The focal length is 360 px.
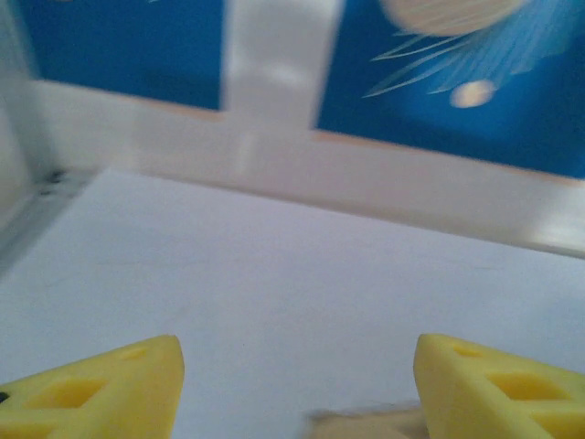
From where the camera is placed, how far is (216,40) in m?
0.429

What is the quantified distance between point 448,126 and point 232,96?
29.2 cm

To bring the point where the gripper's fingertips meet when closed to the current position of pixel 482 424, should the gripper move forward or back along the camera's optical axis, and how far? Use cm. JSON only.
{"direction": "back", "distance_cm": 3.1}

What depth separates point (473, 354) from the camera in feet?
0.254

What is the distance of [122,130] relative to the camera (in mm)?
515

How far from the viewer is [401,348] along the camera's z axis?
1.349 feet

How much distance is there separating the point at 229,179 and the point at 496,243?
445 millimetres

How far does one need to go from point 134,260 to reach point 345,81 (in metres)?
0.344

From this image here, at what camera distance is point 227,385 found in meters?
0.349

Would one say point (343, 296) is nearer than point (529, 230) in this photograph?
Yes

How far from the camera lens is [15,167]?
1.656 feet

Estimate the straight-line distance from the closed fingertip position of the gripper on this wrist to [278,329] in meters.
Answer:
0.324

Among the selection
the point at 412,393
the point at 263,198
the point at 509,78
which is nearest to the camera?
the point at 412,393

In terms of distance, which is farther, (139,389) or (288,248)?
(288,248)

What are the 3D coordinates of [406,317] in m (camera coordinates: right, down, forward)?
(0.141, 0.123, 0.445)

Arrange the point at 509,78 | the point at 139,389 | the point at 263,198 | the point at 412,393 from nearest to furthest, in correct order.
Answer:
the point at 139,389
the point at 412,393
the point at 509,78
the point at 263,198

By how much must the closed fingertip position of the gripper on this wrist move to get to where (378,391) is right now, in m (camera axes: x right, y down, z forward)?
(0.087, 0.144, 0.276)

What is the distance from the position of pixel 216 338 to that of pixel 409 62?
39.1 centimetres

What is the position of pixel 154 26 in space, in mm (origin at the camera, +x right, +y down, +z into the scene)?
(-163, -228, 421)

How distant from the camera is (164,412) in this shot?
0.083m

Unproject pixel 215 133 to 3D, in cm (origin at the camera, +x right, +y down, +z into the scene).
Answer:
(-11.0, -12.2, 50.9)

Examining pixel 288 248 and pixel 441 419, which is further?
pixel 288 248

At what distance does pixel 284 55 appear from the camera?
0.435 meters

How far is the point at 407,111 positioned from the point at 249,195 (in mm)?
263

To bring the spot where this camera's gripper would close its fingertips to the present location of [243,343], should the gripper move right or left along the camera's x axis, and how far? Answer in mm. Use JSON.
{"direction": "left", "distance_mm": 55}

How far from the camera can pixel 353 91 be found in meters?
0.459

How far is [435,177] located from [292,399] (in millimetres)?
370
